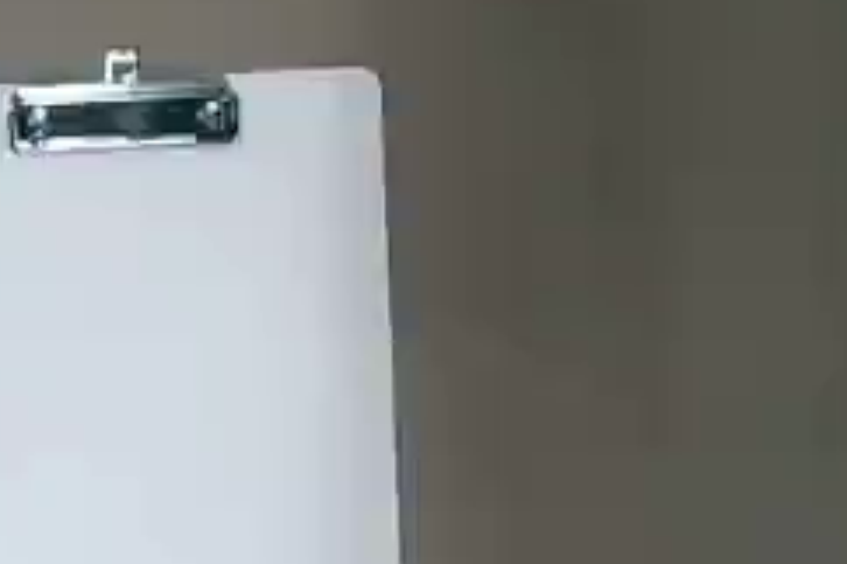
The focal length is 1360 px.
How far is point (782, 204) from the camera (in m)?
0.59
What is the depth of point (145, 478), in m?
0.60
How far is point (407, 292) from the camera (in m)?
0.59
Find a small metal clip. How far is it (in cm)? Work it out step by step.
Location: (124, 113)
Edge pixels: (10, 105), (234, 94)
Apparent size = sqrt((234 - 10)**2 + (105 - 94)**2) = 224 px
Actual size ~ 9.6 cm
Distance = focal length * actual size / apparent size = 1360 * 9.6 / 224 = 58.3 cm
